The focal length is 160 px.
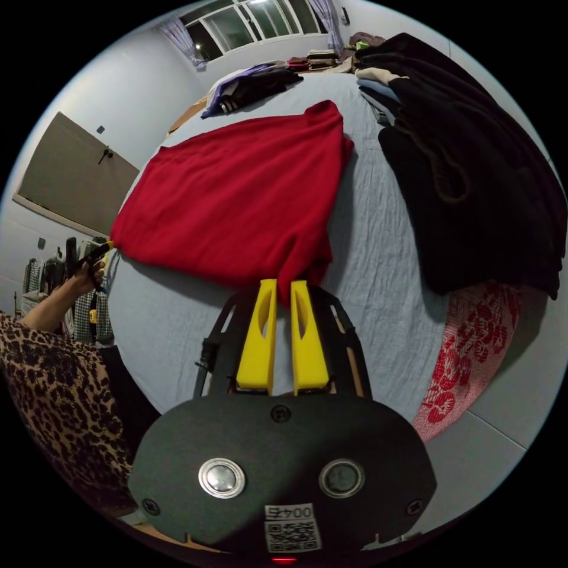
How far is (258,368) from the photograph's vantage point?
0.209 feet

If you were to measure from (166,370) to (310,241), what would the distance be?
0.29 m

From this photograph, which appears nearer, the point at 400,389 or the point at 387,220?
the point at 400,389

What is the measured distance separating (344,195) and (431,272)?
13.9 cm

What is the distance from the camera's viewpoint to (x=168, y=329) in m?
0.22

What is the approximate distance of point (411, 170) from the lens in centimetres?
13.0

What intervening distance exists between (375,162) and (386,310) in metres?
0.21

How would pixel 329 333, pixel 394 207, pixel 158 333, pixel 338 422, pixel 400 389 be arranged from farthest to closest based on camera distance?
pixel 158 333
pixel 394 207
pixel 400 389
pixel 329 333
pixel 338 422

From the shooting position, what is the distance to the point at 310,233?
0.503ft

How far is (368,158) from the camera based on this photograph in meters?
0.18

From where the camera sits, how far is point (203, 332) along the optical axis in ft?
0.66

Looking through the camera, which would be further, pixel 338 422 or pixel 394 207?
pixel 394 207

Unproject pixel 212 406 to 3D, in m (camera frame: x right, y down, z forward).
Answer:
(-0.025, 0.040, 0.045)

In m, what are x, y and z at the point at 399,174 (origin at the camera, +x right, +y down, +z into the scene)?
(0.151, -0.150, 0.156)

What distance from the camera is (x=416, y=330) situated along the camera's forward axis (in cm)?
14.0

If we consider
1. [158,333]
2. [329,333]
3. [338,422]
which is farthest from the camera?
[158,333]

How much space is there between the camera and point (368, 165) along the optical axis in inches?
7.18

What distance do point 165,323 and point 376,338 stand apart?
0.30 meters

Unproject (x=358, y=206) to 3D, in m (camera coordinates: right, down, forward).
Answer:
(0.091, -0.101, 0.177)

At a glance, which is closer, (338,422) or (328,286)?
(338,422)

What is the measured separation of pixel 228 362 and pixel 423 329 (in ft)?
0.63

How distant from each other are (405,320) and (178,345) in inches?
11.93

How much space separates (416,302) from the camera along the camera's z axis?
0.14m
